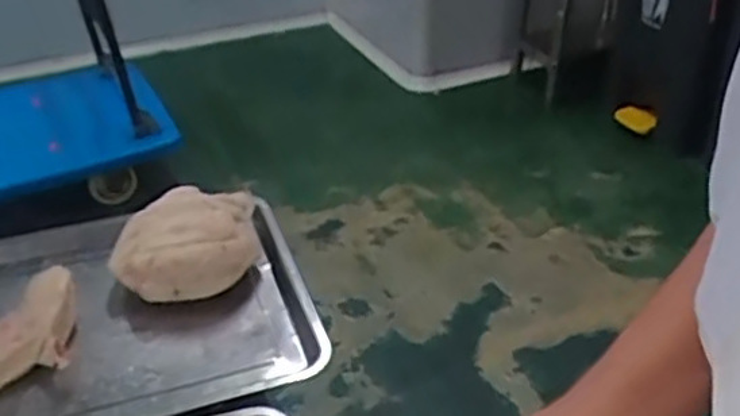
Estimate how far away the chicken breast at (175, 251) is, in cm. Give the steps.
Endpoints: (110, 253), (262, 253)
Physical size ~ 17.3 cm
Size in pixels = 262 - 110 = 152 px
Focal length ~ 790 px
Distance from the camera = focal length * physical size / size in pixels = 790 * 17.3 / 152 = 89.9 cm
